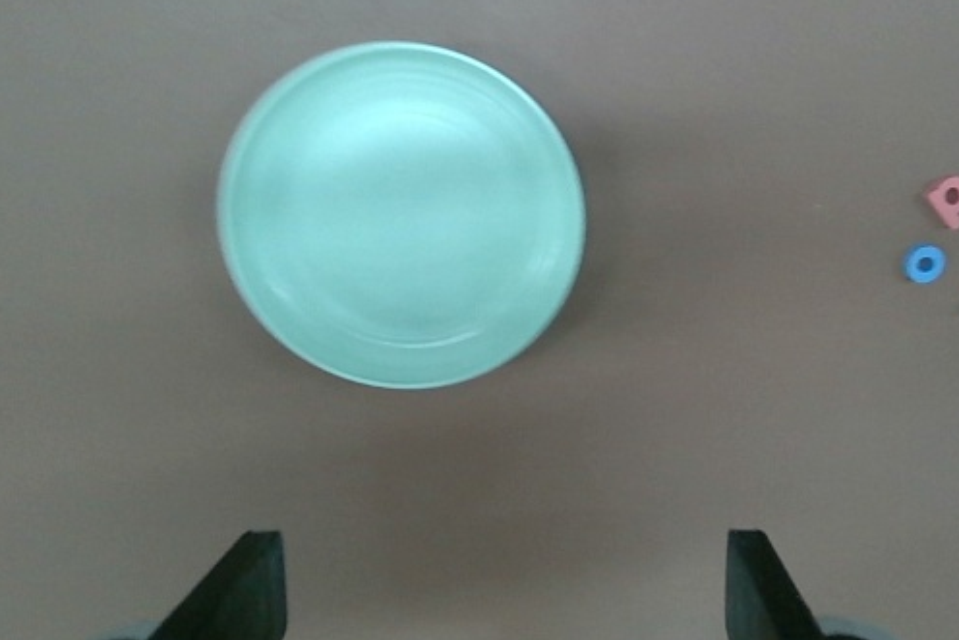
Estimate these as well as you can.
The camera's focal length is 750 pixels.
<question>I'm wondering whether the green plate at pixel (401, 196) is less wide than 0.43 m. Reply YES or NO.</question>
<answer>YES</answer>
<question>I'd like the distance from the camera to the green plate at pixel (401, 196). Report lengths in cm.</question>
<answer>43.2</answer>
